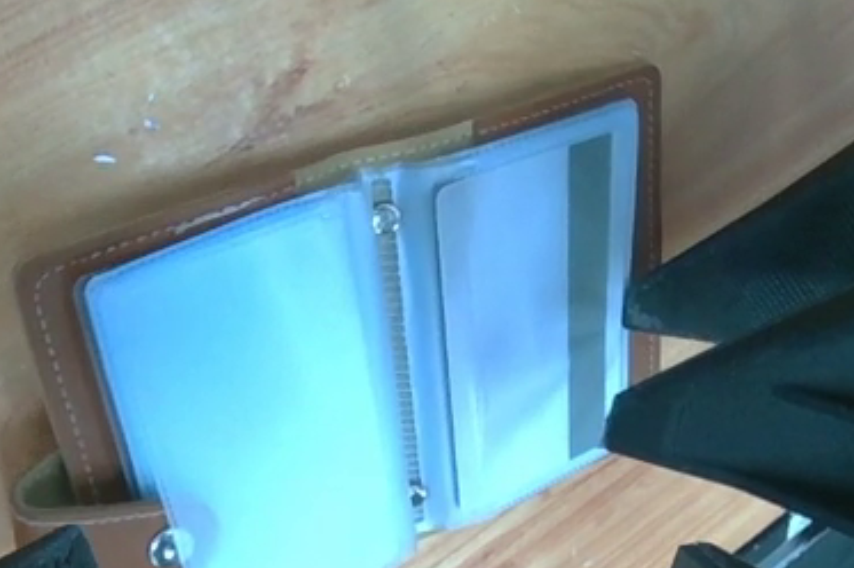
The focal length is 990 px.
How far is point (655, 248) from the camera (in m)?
0.253
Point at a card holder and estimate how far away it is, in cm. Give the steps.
Location: (337, 353)
Edges: (14, 500), (621, 293)
Apparent size = √((621 - 14)² + (500 - 293)²) = 641 px
True size ≈ 14.9 cm
Distance = focal length × true size / apparent size = 990 × 14.9 / 641 = 23.0 cm
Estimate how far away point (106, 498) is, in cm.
19.9
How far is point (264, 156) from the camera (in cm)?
20.1
